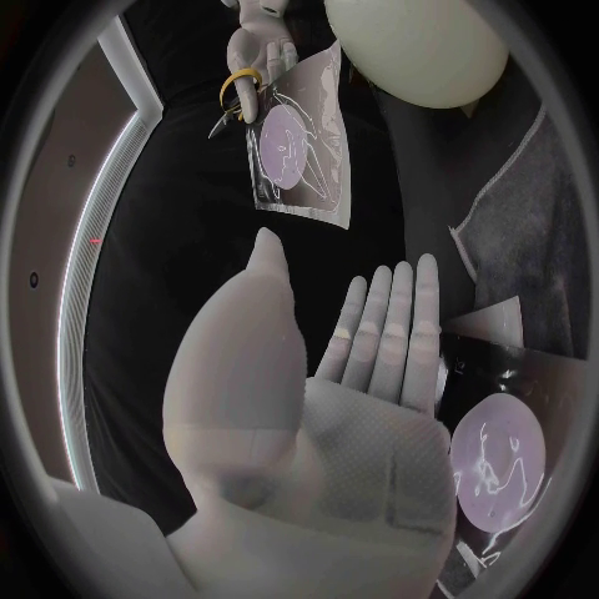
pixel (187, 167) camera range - 61 cm
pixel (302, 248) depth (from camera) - 55 cm
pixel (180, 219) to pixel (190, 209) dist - 5 cm
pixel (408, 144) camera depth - 21 cm
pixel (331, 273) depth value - 54 cm
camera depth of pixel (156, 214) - 58 cm
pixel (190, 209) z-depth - 58 cm
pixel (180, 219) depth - 57 cm
